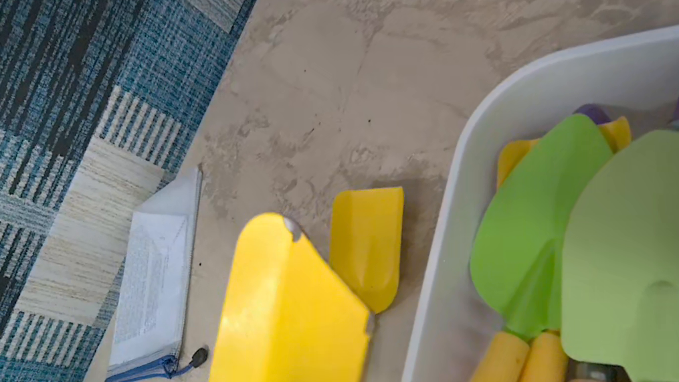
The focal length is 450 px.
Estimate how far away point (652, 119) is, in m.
0.227
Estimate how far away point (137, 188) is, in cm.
67.1
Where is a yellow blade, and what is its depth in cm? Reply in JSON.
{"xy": [366, 211], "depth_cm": 34.3}
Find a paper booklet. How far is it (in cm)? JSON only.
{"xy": [160, 239], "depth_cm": 59.7}
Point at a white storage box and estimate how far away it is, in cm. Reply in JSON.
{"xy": [625, 72], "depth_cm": 21.2}
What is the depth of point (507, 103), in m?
0.245
